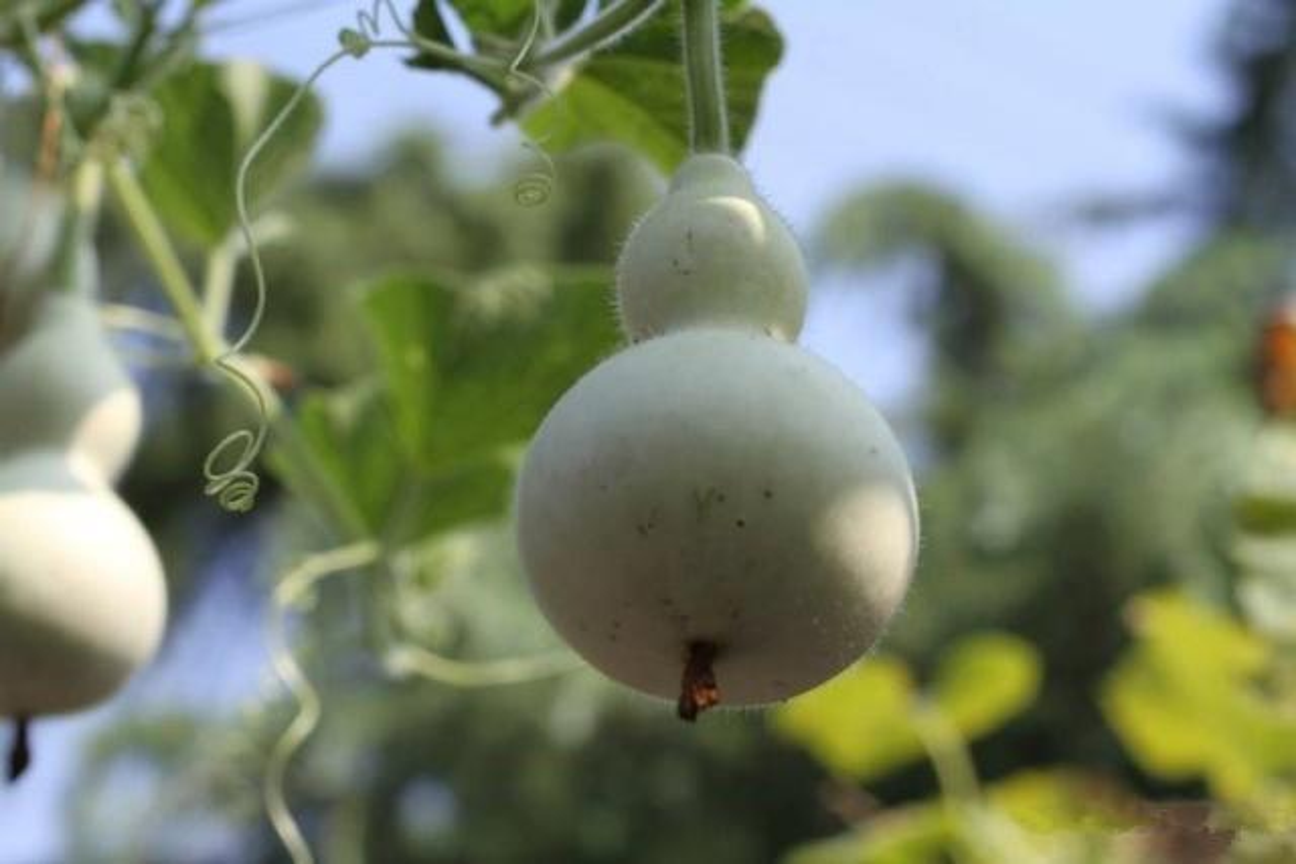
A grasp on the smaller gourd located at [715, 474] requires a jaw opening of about 9.2 cm.
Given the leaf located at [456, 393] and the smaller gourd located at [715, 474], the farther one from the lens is the leaf.
